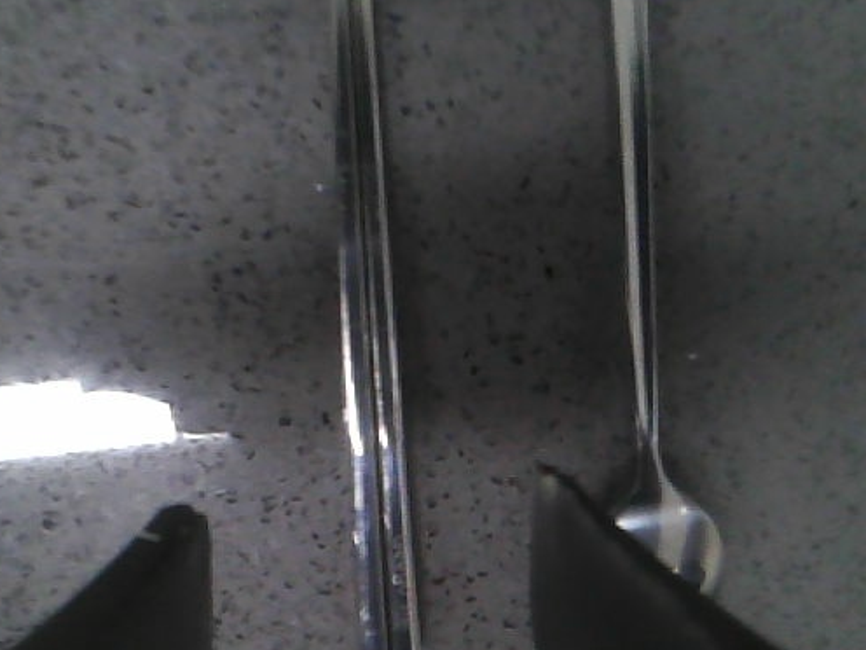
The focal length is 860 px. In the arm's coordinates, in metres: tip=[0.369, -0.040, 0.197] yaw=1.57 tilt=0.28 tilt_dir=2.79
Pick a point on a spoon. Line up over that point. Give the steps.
Spoon: at (657, 514)
Going straight down, the gripper lands at: (344, 441)
Offset right in the image ~ 0.071 m
Offset up in the image ~ -0.020 m
Image right, in the arm's axes = (cos(yaw), sin(yaw)) = (cos(1.57), sin(1.57)) = (0.001, 1.000)
Image up, in the arm's axes = (-sin(yaw), cos(yaw)) = (-1.000, 0.001)
Move = offset right * image right + offset up * image up = 0.071 * (0.001, 1.000) + (-0.020) * (-1.000, 0.001) = (0.020, 0.071) m
Goal = tip + move = (0.369, -0.040) + (0.020, 0.071) = (0.389, 0.031) m
Distance to move = sqrt(0.020**2 + 0.071**2) = 0.074 m
Lined up before moving (within 0.02 m)? 0.074 >= 0.02, so no
